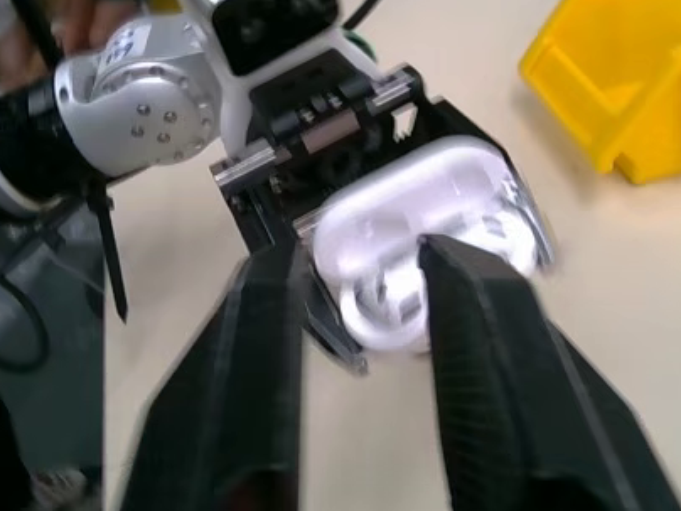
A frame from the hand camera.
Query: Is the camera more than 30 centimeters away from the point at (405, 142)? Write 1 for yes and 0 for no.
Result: 0
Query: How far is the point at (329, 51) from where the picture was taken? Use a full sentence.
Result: The camera is separated from the point at (329, 51) by 21.7 centimeters.
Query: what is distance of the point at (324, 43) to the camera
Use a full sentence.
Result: Along the camera's viewing axis, the point at (324, 43) is 21.4 centimeters out.
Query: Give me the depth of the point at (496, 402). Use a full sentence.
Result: From the lens, the point at (496, 402) is about 6.7 centimeters away.
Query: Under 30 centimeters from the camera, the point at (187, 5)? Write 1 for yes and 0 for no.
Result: 1
